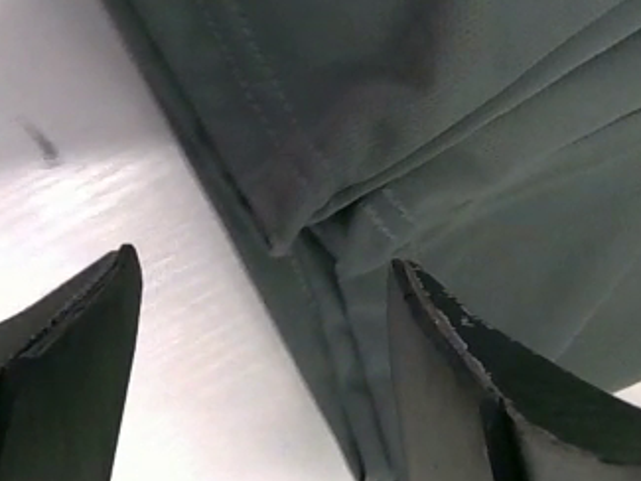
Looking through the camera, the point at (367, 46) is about 18 cm away.
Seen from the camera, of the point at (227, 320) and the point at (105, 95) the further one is the point at (227, 320).
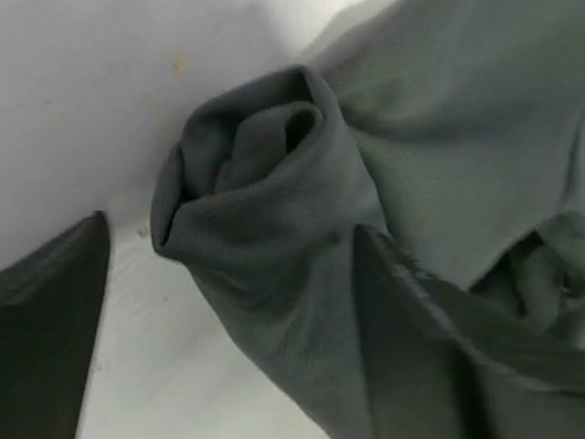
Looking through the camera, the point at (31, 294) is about 10 cm away.
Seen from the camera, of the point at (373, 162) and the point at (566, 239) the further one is the point at (566, 239).
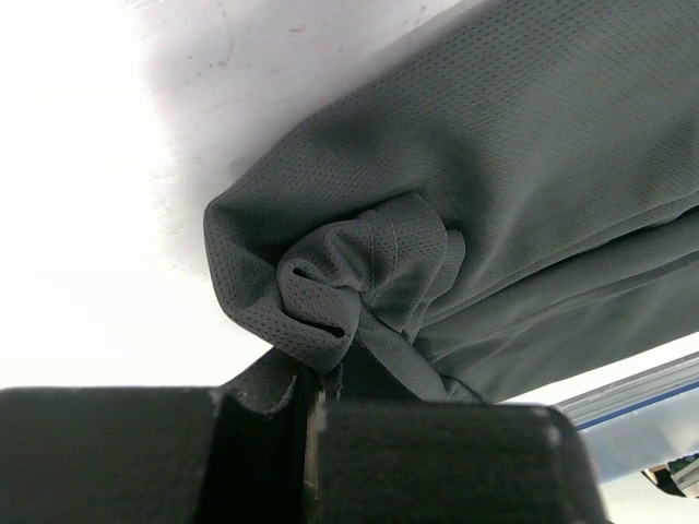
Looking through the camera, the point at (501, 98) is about 10 cm away.
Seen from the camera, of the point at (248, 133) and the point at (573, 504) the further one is the point at (248, 133).
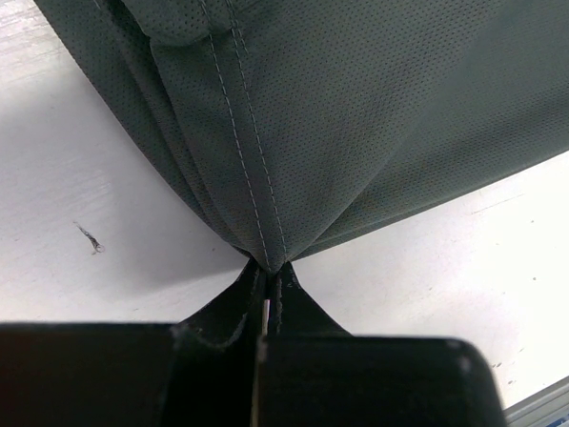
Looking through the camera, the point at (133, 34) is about 10 cm away.
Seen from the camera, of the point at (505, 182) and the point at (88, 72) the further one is the point at (505, 182).
